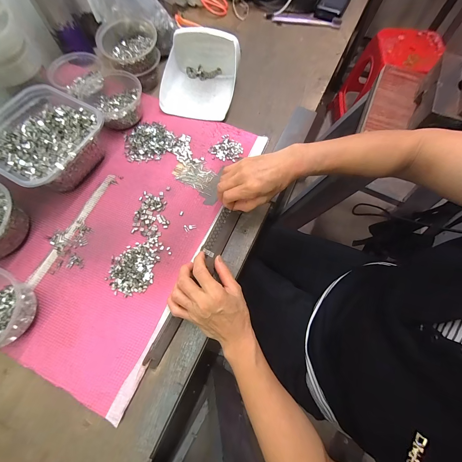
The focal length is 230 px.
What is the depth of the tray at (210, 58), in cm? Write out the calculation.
Edge pixels: (207, 27), (190, 118)
Real span: about 19.7 cm
Span in the image = sqrt((207 - 190)^2 + (118 - 27)^2) = 93 px
Depth = focal length * real span / span in the image = 230 * 19.7 / 93 = 48.7 cm
